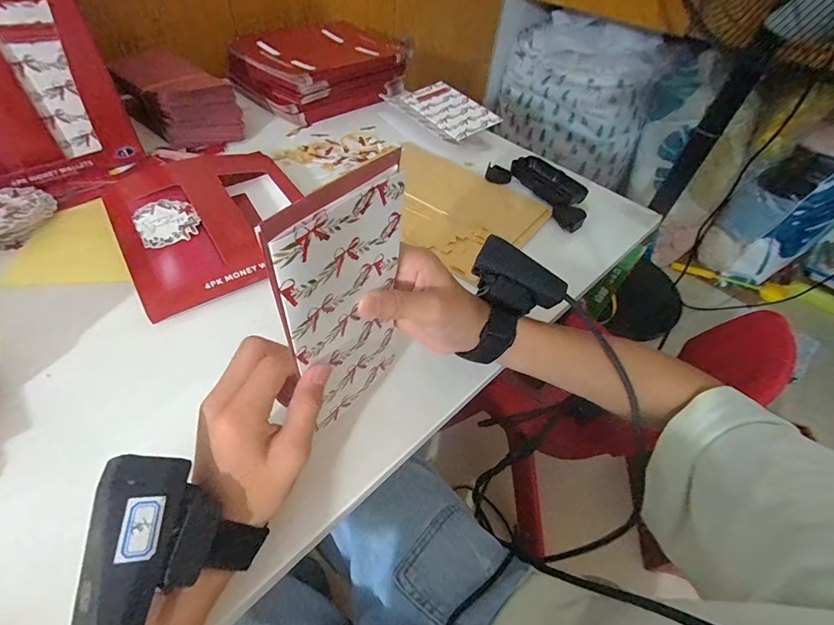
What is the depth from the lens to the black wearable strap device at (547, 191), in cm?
53.3
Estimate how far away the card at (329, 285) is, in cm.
23.6
